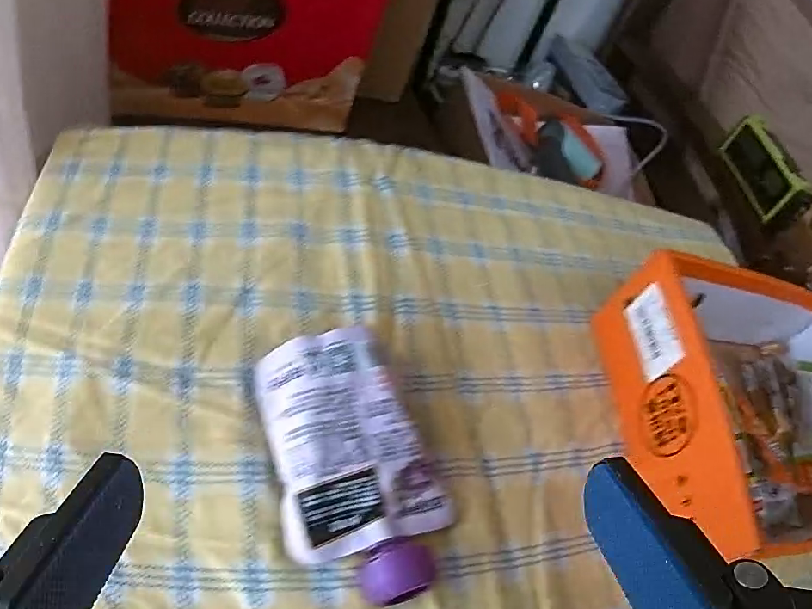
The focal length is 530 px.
**Question:** When handing tools across in bottom-to-top image order, which of the purple-capped pouch or the purple cap @ (399, 575) passes over first?
**Answer:** the purple cap

**Question:** Suppose the purple cap @ (399, 575) and the purple-capped pouch traded containers that were each made to measure. Which would end up not fitting, the purple cap @ (399, 575) or the purple-capped pouch?
**Answer:** the purple-capped pouch

**Question:** Is the statement that the purple-capped pouch outsizes the purple cap @ (399, 575) in real life untrue?
**Answer:** no

**Question:** After applying np.flipud to the image, which would appear higher, the purple-capped pouch or the purple cap @ (399, 575)?
**Answer:** the purple cap

